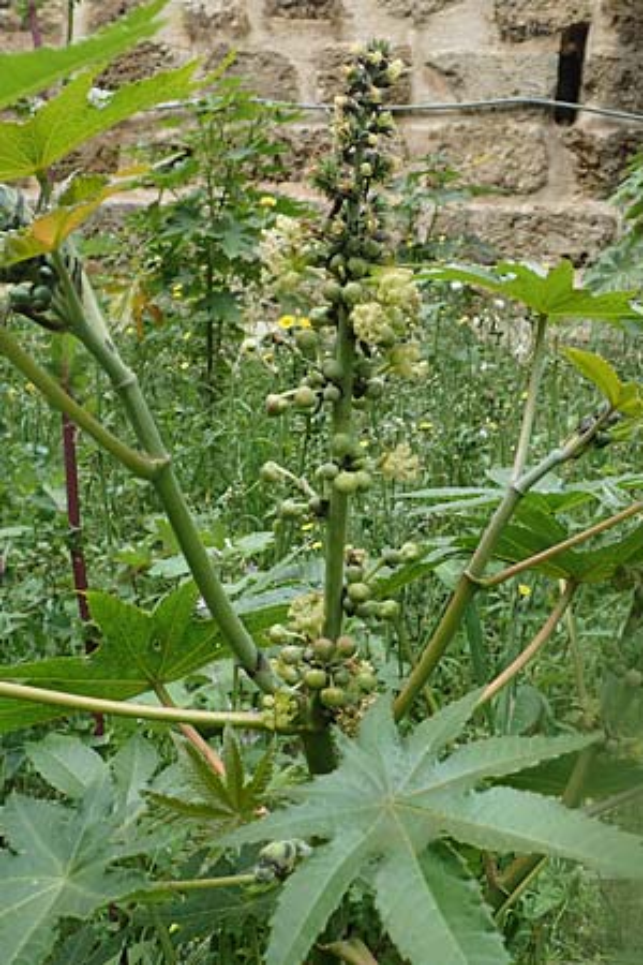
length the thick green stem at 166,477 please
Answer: 1.0 ft
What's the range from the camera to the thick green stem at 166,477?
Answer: 4.7 ft
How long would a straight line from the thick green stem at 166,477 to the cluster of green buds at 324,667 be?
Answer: 0.6 ft
